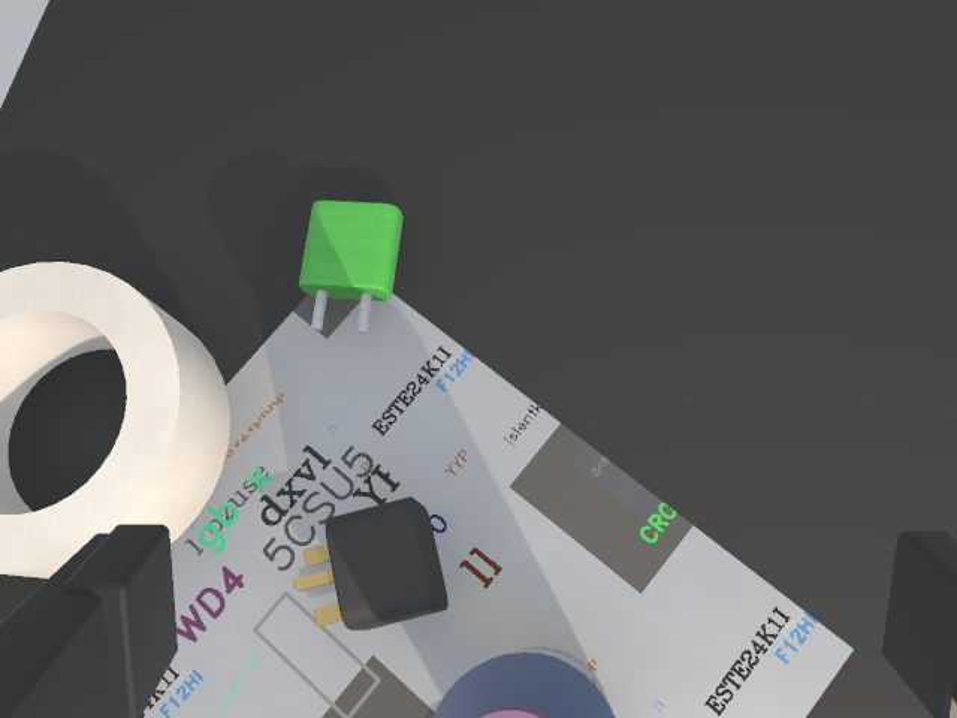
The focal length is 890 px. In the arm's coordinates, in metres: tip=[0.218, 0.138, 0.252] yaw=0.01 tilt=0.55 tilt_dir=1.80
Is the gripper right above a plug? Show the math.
Plug: pixel (379, 566)
Going straight down, the gripper lands at: (563, 615)
Offset right in the image ≈ -0.061 m
Offset up in the image ≈ 0.016 m
Image right, in the arm's axes = (cos(yaw), sin(yaw)) = (cos(0.01), sin(0.01)) = (1.000, 0.010)
Image up, in the arm's axes = (-sin(yaw), cos(yaw)) = (-0.010, 1.000)
Move = offset right * image right + offset up * image up = -0.061 * (1.000, 0.010) + 0.016 * (-0.010, 1.000) = (-0.061, 0.015) m
Target = tip + move = (0.218, 0.138) + (-0.061, 0.015) = (0.157, 0.153) m
Distance to move = sqrt((-0.061)^2 + 0.015^2) = 0.063 m
Lined up (within 0.02 m)? 0.063 >= 0.02, so no
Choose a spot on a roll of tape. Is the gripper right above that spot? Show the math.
Roll of tape: pixel (159, 422)
Going straight down, the gripper lands at: (563, 615)
Offset right in the image ≈ -0.140 m
Offset up in the image ≈ 0.064 m
Image right, in the arm's axes = (cos(yaw), sin(yaw)) = (cos(0.01), sin(0.01)) = (1.000, 0.010)
Image up, in the arm's axes = (-sin(yaw), cos(yaw)) = (-0.010, 1.000)
Move = offset right * image right + offset up * image up = -0.140 * (1.000, 0.010) + 0.064 * (-0.010, 1.000) = (-0.141, 0.063) m
Target = tip + move = (0.218, 0.138) + (-0.141, 0.063) = (0.077, 0.201) m
Distance to move = sqrt((-0.141)^2 + 0.063^2) = 0.154 m
Lined up (within 0.02 m)? 0.154 >= 0.02, so no
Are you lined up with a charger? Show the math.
Charger: pixel (350, 255)
Going straight down, the gripper lands at: (563, 615)
Offset right in the image ≈ -0.083 m
Offset up in the image ≈ 0.140 m
Image right, in the arm's axes = (cos(yaw), sin(yaw)) = (cos(0.01), sin(0.01)) = (1.000, 0.010)
Image up, in the arm's axes = (-sin(yaw), cos(yaw)) = (-0.010, 1.000)
Move = offset right * image right + offset up * image up = -0.083 * (1.000, 0.010) + 0.140 * (-0.010, 1.000) = (-0.084, 0.139) m
Target = tip + move = (0.218, 0.138) + (-0.084, 0.139) = (0.134, 0.277) m
Distance to move = sqrt((-0.084)^2 + 0.139^2) = 0.162 m
Lined up (within 0.02 m)? 0.162 >= 0.02, so no
